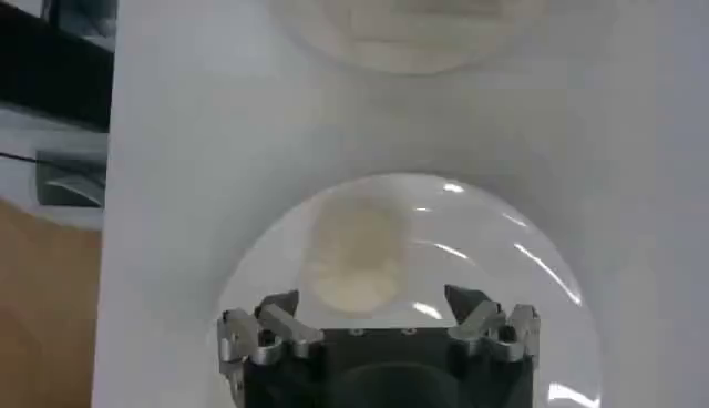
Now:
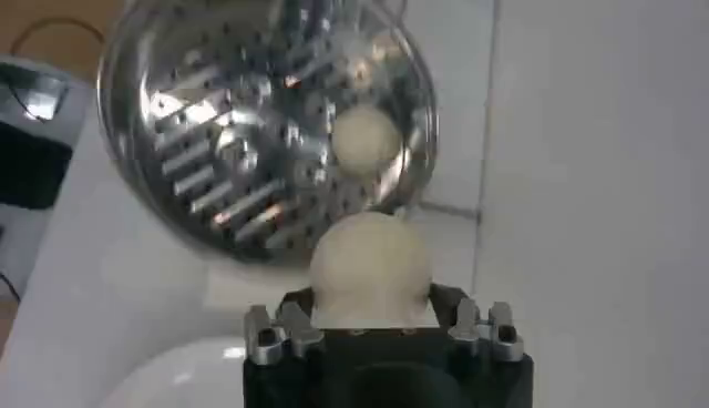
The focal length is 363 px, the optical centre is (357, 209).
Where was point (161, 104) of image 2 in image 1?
out of view
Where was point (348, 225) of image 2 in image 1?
moved
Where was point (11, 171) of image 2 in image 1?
[102, 94]
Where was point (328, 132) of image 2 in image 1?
out of view
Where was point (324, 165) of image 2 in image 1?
out of view
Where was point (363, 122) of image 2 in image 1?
out of view
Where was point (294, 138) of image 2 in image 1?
out of view
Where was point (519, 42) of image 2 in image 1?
out of view
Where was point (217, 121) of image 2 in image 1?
out of view
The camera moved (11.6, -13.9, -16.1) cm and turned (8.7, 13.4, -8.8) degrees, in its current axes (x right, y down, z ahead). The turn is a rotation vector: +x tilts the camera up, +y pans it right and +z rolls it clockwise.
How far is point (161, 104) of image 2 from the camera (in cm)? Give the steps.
Match in image 1: out of view, so can't triangulate
Depth by eye ≈ 35.0 cm
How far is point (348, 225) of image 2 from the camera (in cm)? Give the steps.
Match in image 1: it moved, so can't triangulate
Depth by eye ≈ 19.5 cm
